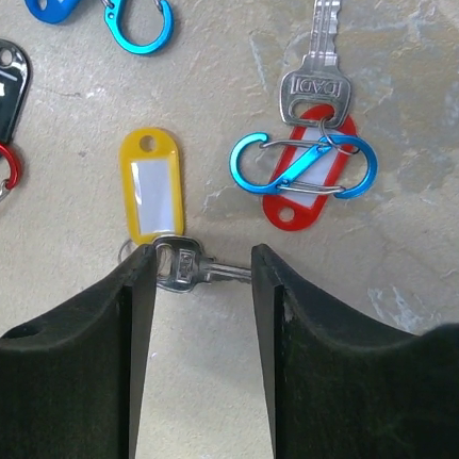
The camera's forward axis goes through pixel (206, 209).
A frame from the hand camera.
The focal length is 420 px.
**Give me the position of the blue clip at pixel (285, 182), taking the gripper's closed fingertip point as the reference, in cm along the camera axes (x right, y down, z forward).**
3.0, -2.5, 0.3

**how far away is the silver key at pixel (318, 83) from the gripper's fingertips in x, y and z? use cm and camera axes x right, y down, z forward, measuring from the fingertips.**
4.1, -6.0, -0.3

